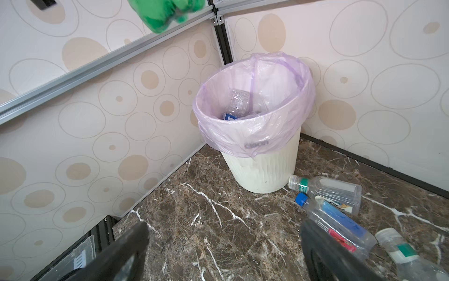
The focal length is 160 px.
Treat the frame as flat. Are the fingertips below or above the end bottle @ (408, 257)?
above
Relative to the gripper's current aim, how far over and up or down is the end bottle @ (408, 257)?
344 mm to the right, 229 mm down
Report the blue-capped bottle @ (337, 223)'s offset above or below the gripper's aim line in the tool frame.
228 mm down
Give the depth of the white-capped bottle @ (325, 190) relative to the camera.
398 mm
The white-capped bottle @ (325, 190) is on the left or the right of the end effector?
right
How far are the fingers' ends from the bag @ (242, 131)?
213 mm
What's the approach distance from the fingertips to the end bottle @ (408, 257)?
101 mm
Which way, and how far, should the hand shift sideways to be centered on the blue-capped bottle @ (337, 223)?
255 mm to the right
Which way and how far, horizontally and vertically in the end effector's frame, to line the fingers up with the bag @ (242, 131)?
38 mm to the right, 34 mm down
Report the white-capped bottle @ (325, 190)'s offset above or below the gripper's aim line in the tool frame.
200 mm down
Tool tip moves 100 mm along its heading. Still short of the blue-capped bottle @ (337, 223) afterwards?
yes
